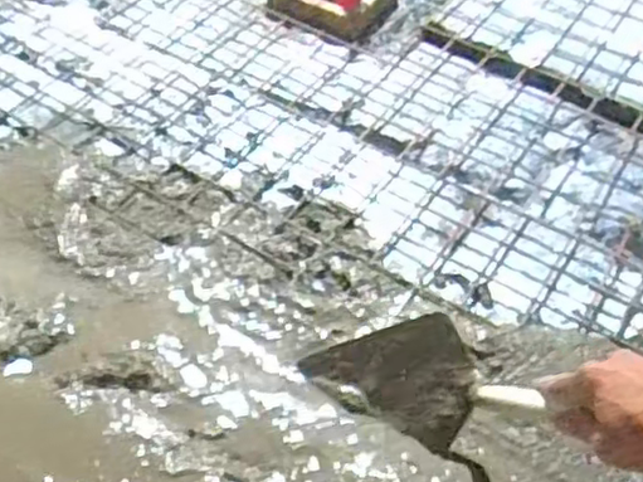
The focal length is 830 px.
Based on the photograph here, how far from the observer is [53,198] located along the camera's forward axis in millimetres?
921

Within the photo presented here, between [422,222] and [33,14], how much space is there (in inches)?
26.12

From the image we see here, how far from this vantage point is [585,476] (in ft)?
2.44

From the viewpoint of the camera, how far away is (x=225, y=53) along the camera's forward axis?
1.16 meters

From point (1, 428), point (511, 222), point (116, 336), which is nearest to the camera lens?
point (1, 428)

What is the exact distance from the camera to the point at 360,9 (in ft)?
4.02

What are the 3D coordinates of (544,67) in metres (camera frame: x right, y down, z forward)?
(0.319, -0.249, 1.185)

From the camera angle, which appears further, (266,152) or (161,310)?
(266,152)

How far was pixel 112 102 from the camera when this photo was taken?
42.22 inches

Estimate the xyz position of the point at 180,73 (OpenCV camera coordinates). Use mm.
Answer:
(-193, -230, 1124)

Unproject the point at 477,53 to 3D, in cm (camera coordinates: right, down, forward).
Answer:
(22.6, -27.1, 119.5)

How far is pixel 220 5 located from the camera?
1231 millimetres

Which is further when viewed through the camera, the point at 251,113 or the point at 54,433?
the point at 251,113

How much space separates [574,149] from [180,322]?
0.56 metres

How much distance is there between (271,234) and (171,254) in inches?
4.42

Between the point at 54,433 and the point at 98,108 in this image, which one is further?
the point at 98,108

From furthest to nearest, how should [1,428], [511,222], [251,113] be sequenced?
[251,113]
[511,222]
[1,428]

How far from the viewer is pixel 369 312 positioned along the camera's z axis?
2.779ft

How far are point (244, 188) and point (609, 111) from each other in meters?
0.52

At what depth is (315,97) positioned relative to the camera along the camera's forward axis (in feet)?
3.63

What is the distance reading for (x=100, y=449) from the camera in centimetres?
69.4

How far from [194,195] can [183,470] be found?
1.181 ft

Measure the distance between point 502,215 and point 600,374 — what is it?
0.43m
